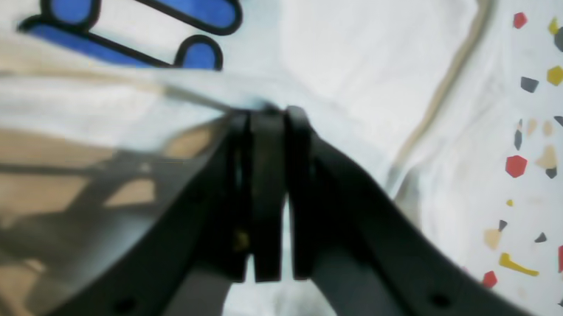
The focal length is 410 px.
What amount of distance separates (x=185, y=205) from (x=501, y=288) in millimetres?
202

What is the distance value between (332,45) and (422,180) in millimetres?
80

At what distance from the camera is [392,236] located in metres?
0.070

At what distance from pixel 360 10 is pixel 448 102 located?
0.215 feet

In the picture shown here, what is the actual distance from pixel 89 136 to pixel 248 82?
0.066m

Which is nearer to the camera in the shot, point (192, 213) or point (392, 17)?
point (192, 213)

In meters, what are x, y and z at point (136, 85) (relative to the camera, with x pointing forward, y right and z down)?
(0.155, -0.056, -0.028)

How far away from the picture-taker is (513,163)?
0.220m

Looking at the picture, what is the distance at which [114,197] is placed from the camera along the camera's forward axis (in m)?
0.151

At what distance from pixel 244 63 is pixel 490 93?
0.134m

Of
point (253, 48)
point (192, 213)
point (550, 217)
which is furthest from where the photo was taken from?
point (550, 217)

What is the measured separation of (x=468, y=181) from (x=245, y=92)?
0.125 m

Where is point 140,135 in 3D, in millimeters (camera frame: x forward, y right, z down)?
(158, -55, -9)

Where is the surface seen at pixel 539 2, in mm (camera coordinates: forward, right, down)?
(226, 146, -89)

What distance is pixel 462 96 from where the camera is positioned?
0.209m

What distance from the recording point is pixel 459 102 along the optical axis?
0.684 feet

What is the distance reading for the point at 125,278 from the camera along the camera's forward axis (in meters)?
0.063

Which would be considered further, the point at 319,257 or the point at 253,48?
the point at 253,48

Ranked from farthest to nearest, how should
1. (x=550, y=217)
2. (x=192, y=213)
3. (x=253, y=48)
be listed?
(x=550, y=217)
(x=253, y=48)
(x=192, y=213)

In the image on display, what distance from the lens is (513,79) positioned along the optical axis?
22.0 centimetres

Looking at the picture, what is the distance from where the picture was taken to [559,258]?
0.232 metres

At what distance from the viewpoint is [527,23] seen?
0.224m

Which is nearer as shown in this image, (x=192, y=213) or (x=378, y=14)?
(x=192, y=213)
